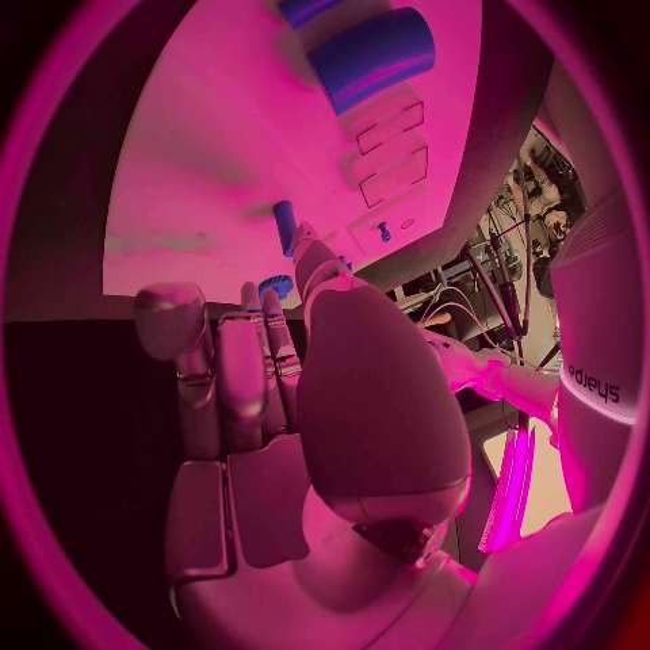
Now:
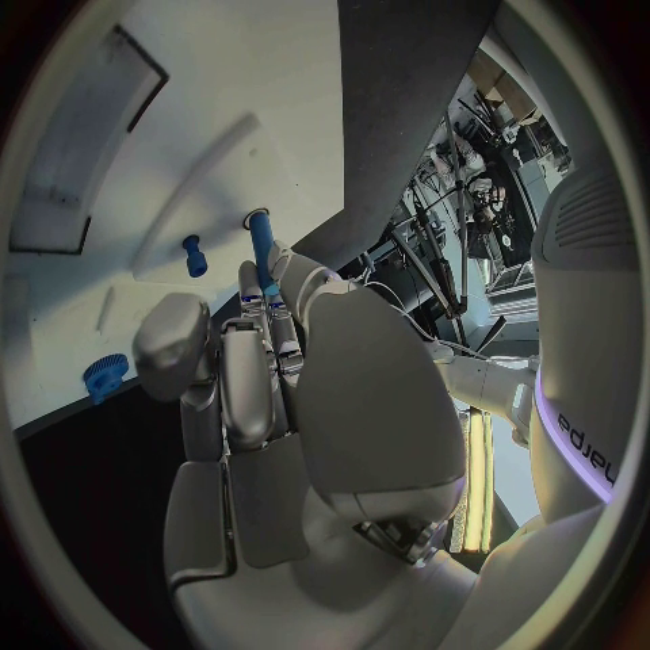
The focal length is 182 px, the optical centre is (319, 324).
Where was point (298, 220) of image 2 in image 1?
[418, 229]
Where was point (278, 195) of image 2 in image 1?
[417, 214]
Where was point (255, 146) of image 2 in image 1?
[420, 192]
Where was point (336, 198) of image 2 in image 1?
[439, 220]
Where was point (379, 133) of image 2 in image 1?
[468, 188]
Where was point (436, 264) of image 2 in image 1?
[504, 287]
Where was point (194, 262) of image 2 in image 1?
[385, 234]
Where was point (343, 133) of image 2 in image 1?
[451, 189]
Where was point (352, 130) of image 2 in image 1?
[456, 187]
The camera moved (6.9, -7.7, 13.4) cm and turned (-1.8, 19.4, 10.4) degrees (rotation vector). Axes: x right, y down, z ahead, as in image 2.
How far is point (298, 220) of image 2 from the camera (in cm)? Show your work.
Match in image 1: (418, 229)
Lens distortion: too large to triangulate
Estimated depth ≈ 18.3 cm
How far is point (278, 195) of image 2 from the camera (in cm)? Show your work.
Match in image 1: (417, 214)
Lens distortion: too large to triangulate
Estimated depth ≈ 12.9 cm
